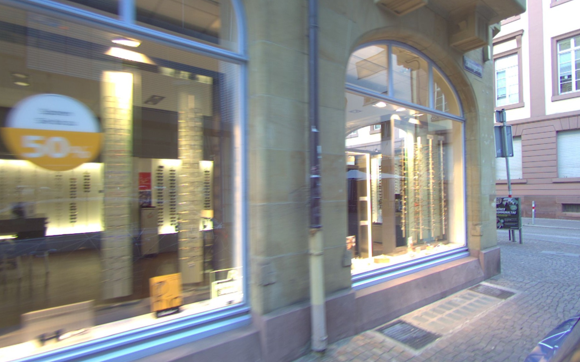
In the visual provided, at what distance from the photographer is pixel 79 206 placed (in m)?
8.50

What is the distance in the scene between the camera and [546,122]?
15.7 metres

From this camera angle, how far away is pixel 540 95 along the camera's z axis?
15857mm

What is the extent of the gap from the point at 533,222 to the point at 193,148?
16078 millimetres

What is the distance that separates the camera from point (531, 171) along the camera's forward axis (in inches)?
636

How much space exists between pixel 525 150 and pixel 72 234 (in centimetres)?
1946

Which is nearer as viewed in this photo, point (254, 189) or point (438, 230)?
point (254, 189)

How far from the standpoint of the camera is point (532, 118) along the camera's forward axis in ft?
52.6

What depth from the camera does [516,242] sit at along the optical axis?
8.89m

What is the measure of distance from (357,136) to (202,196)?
2339 centimetres

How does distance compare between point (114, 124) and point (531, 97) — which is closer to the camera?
point (114, 124)

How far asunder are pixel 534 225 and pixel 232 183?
15.4m

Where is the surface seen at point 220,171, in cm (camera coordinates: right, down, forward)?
(-63, -9, 293)

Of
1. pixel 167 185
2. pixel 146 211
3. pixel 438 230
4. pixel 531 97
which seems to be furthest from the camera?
pixel 531 97

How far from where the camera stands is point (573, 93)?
1487 cm

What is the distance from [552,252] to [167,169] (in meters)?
9.22

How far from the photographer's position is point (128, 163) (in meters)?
2.64

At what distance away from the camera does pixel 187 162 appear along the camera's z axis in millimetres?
2796

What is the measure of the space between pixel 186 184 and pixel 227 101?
0.81 meters

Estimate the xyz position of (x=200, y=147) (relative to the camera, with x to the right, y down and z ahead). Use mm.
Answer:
(-829, -299, 2987)

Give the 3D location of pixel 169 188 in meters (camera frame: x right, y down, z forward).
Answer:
(-3.03, 0.19, 8.09)

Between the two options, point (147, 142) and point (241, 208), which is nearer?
point (241, 208)

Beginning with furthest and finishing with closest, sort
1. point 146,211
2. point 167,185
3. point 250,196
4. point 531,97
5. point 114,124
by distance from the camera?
point 531,97 → point 167,185 → point 146,211 → point 250,196 → point 114,124
